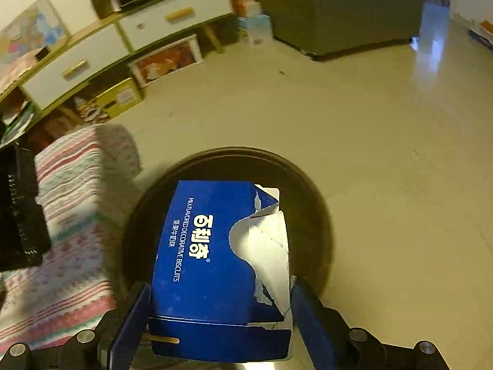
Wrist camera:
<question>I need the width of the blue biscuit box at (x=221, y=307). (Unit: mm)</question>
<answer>~65 mm</answer>
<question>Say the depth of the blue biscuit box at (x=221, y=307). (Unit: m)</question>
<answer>~0.106 m</answer>
